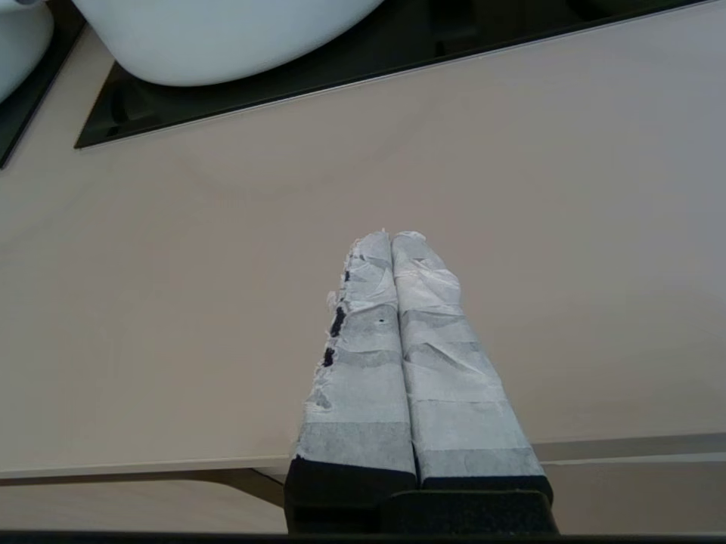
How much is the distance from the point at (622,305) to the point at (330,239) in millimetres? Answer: 146 mm
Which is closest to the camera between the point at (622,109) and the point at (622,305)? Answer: the point at (622,305)
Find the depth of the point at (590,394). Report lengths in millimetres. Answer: 191 mm
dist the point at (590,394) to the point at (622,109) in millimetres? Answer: 171 mm
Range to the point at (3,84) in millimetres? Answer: 456 mm
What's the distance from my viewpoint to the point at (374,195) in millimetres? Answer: 284 mm
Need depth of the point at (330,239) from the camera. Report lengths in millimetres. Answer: 273 mm
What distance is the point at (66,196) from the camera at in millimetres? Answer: 365 mm
